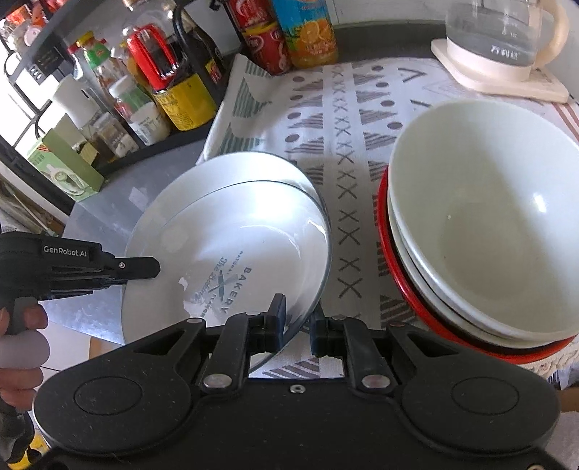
Q: Tell me the distance between the camera and the spot at (x=433, y=143). No need to be exact. Reply in plain English.
A: From the lens, the spot at (x=433, y=143) is about 6 inches away.
Q: how far is it the spot at (x=433, y=143) to the spot at (x=360, y=137)
No need to be exact. Reply in plain English.
A: From the spot at (x=433, y=143) to the spot at (x=360, y=137) it is 6 inches.
Q: Of the spot at (x=253, y=296) and the spot at (x=169, y=34), which sits deeper in the scene? Reply in plain English.
A: Between the spot at (x=253, y=296) and the spot at (x=169, y=34), the one lying at greater depth is the spot at (x=169, y=34).
Q: Check if the spot at (x=360, y=137) is closer to camera than the spot at (x=254, y=342). Reply YES or NO.
A: NO
Q: how far away is the spot at (x=253, y=296) from the spot at (x=264, y=166)
No need to be exact. Reply in plain English.
A: The actual distance between the spot at (x=264, y=166) and the spot at (x=253, y=296) is close to 4 inches.
Q: Which has the lower depth value, the spot at (x=264, y=166) or the spot at (x=498, y=124)? Reply in plain English.
A: Of the spot at (x=264, y=166) and the spot at (x=498, y=124), the lower depth value goes to the spot at (x=498, y=124).
Q: how far between the spot at (x=169, y=34) and the spot at (x=498, y=124)
No need to be exact. Reply in plain English.
A: The distance separating the spot at (x=169, y=34) and the spot at (x=498, y=124) is roughly 14 inches.
